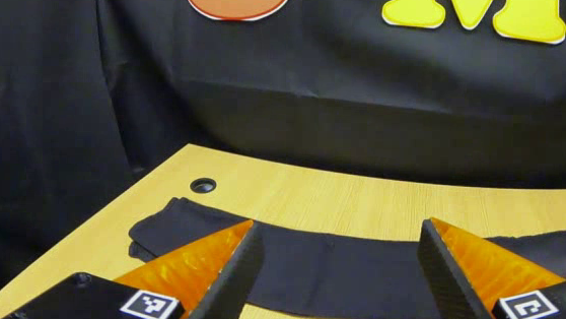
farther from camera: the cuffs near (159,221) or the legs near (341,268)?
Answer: The cuffs is farther.
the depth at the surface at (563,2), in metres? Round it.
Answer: Roughly 0.34 metres from the viewpoint.
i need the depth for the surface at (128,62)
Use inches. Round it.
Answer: I'd say 29 inches.
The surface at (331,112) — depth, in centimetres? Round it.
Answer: Approximately 60 centimetres.
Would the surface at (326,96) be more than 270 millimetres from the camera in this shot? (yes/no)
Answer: Yes
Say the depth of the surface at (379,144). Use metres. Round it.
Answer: About 0.60 metres.
